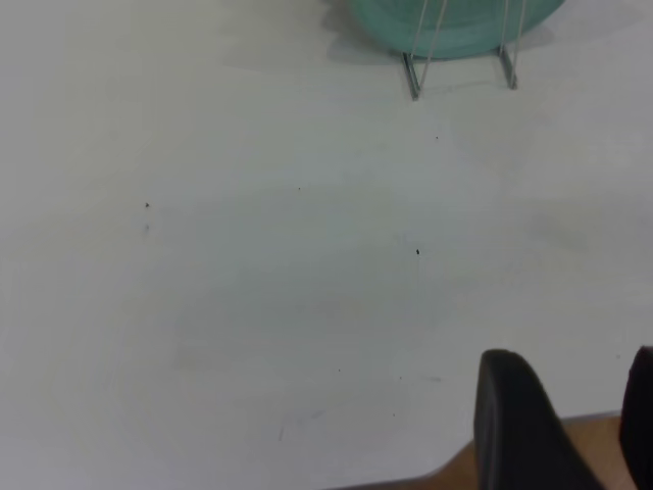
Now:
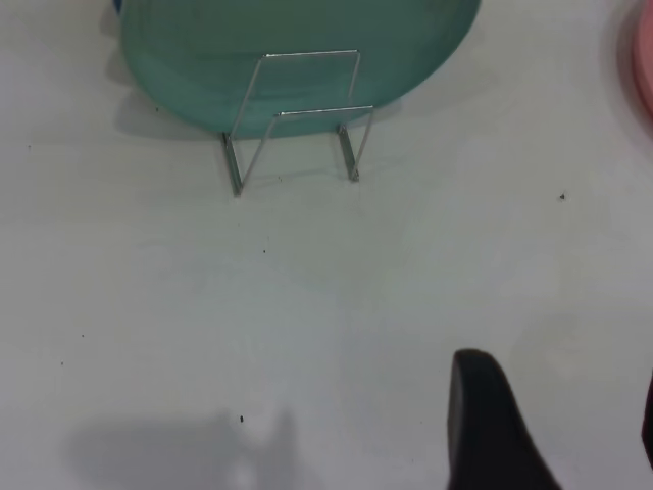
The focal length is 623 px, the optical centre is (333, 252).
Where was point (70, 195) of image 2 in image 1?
[294, 100]
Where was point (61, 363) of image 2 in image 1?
[284, 206]
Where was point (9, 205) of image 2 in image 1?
[253, 106]
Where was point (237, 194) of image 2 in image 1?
[415, 98]
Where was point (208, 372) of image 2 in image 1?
[391, 218]
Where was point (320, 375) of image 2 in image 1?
[483, 227]
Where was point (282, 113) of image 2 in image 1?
[451, 29]
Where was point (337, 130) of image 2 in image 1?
[497, 52]
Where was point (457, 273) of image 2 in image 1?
[609, 157]
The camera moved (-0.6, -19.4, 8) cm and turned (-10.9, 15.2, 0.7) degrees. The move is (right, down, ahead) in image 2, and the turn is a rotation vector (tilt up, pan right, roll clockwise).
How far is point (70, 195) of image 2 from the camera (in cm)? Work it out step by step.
Match in image 1: (294, 100)
Lens distortion: small
Without the rotation = (294, 100) rotated by (10.9, -15.2, -0.7) degrees = (108, -45)
Disparity in y = -45 - 195 = -240 px
Pixels from centre = -45 - 252 = -297 px
Depth = (focal length · move down - pixels from centre · move ahead) / disparity = (623 · (-19.4) - (-297) · 8) / (-240) = (-12086.2 - (-2376)) / (-240) = -9710.2 / (-240) = 40.5 cm
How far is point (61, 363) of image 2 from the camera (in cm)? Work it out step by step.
Match in image 1: (284, 206)
Lens distortion: small
Without the rotation = (284, 206) rotated by (10.9, -15.2, -0.7) degrees = (103, 78)
Disparity in y = 78 - 363 = -285 px
Pixels from centre = 78 - 252 = -174 px
Depth = (focal length · move down - pixels from centre · move ahead) / disparity = (623 · (-19.4) - (-174) · 8) / (-285) = (-12086.2 - (-1392)) / (-285) = -10694.2 / (-285) = 37.5 cm
